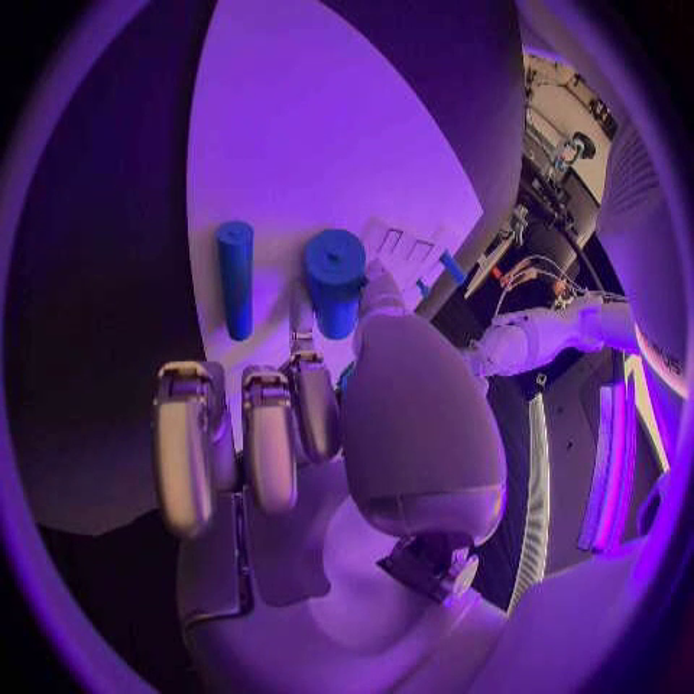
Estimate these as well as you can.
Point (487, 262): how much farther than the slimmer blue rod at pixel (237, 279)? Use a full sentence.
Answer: The difference in camera distance, point (487, 262) minus the slimmer blue rod at pixel (237, 279), is 47.8 in.
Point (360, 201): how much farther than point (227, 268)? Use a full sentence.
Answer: The difference in camera distance, point (360, 201) minus point (227, 268), is 1.5 in.
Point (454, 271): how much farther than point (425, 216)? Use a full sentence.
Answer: The difference in camera distance, point (454, 271) minus point (425, 216), is 2.9 in.
